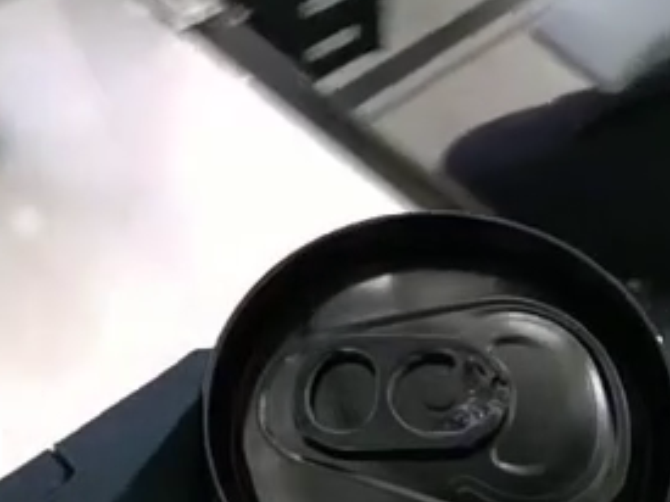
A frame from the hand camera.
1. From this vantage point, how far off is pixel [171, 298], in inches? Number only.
12.2
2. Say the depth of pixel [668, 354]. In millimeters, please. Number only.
92
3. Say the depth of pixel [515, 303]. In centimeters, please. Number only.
9.9
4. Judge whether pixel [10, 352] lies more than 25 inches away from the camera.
Nope.
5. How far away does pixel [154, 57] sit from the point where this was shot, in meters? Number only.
0.414
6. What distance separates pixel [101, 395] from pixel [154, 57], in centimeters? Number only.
20.1
